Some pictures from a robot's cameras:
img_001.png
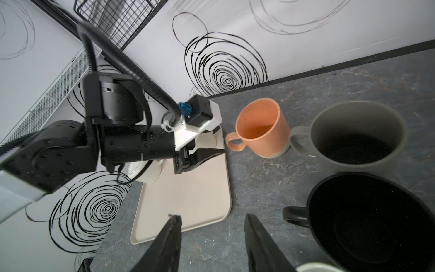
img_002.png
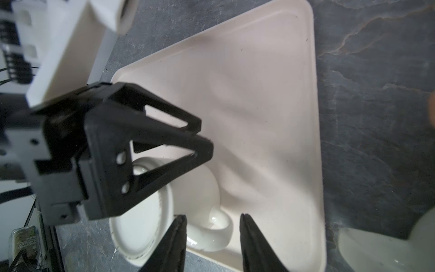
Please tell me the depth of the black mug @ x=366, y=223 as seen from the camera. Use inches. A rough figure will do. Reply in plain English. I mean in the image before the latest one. The black mug @ x=366, y=223 sits about 8 inches away.
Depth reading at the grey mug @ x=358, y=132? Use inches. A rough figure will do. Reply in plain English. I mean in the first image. Depth: 8 inches.
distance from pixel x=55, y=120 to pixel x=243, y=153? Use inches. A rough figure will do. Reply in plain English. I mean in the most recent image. Roughly 6 inches.
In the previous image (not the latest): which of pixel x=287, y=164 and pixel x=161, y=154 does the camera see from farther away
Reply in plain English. The more distant is pixel x=287, y=164.
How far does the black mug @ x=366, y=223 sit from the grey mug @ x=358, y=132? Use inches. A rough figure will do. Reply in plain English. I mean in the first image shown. Around 4 inches, point to point.
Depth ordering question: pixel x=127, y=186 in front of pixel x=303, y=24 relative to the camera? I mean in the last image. yes
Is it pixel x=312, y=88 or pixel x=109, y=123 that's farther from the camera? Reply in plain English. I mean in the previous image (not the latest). Pixel x=312, y=88 is deeper.
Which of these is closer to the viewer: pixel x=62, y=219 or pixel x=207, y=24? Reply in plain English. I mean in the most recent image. That would be pixel x=62, y=219.
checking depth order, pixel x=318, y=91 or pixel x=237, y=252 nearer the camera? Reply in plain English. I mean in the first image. Pixel x=237, y=252.
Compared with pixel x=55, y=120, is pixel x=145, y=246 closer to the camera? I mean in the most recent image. no
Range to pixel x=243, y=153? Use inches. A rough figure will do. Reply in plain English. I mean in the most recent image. Roughly 7 inches.
